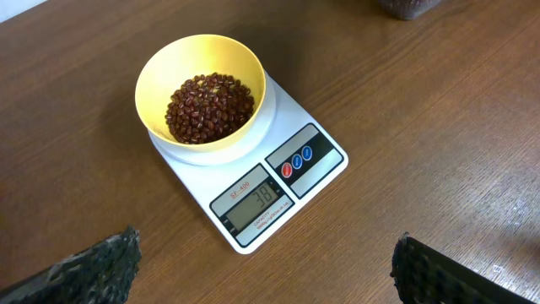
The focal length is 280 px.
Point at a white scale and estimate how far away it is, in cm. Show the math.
Position in the image: (251, 181)
Opposite edges: (194, 198), (304, 110)
Size in pixels = √((304 − 194)² + (198 − 110)²) = 141 px
Real size ≈ 15.1 cm
Distance from the camera = focal length × real size / size in pixels = 280 × 15.1 / 141 = 30.0 cm
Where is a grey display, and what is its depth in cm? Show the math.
Position in the image: (240, 215)
Opposite edges: (232, 222), (271, 189)
Size in pixels = √((271 − 232)² + (222 − 189)²) = 51 px
Real size ≈ 5.1 cm
Distance from the camera = focal length × real size / size in pixels = 280 × 5.1 / 51 = 28.0 cm
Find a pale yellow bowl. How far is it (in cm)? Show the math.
Position in the image: (201, 54)
Opposite edges: (141, 71), (258, 110)
Size in pixels = √((258 − 141)² + (110 − 71)²) = 123 px
Real size ≈ 11.6 cm
Distance from the camera = focal length × real size / size in pixels = 280 × 11.6 / 123 = 26.4 cm
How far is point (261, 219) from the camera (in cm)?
27.2
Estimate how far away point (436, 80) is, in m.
0.350
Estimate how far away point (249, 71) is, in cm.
28.1
